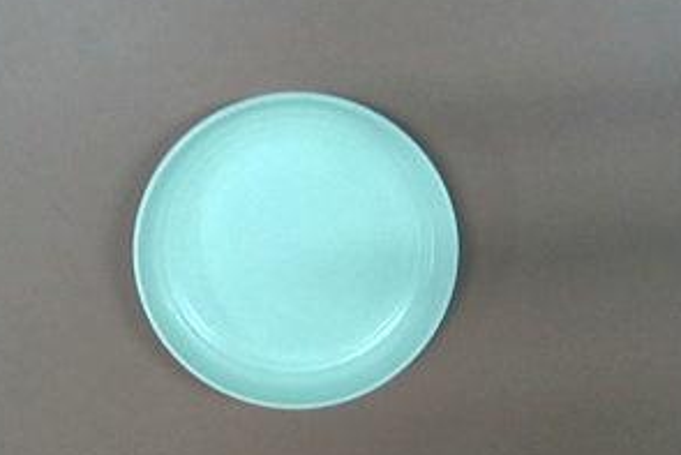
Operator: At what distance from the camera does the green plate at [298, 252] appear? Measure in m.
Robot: Depth: 0.565 metres.
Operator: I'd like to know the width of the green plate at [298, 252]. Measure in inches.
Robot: It measures about 7.9 inches.
